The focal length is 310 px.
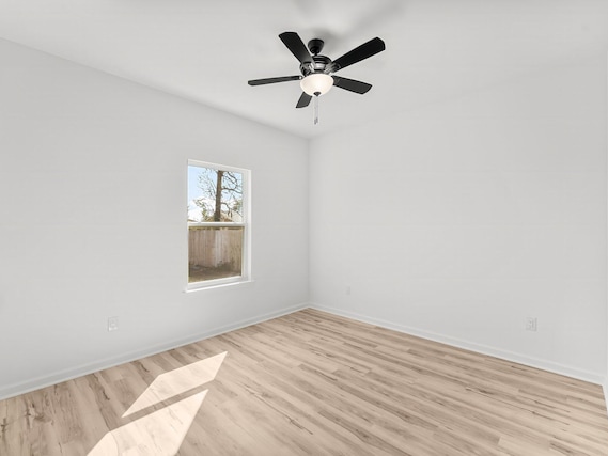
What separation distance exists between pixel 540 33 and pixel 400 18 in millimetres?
1101

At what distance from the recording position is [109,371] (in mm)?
2703

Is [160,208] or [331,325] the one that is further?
[331,325]

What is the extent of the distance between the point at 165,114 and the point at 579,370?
4567mm

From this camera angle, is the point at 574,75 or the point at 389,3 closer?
the point at 389,3

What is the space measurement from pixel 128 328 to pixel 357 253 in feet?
9.48

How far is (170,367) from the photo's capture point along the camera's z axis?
2808mm

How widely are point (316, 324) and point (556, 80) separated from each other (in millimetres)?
3567

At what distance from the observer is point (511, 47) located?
254 cm

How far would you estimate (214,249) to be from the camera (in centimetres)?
385

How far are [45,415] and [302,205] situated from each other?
3711 millimetres

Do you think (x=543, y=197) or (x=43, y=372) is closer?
(x=43, y=372)

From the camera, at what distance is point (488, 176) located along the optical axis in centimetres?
326

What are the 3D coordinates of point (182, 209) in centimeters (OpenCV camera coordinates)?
(-136, -20, 337)

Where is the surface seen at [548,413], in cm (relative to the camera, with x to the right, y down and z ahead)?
(172, 131, 226)

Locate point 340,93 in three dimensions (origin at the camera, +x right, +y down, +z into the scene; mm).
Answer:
(381, -1439, 3325)

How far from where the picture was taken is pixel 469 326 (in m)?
3.38

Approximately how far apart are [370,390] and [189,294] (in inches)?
83.0

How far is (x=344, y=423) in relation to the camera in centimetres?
208

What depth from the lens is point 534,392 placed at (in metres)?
2.53

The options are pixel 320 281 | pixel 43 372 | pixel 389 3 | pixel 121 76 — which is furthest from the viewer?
pixel 320 281

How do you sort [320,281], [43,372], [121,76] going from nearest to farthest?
[43,372] < [121,76] < [320,281]

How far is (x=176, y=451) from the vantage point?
5.88ft
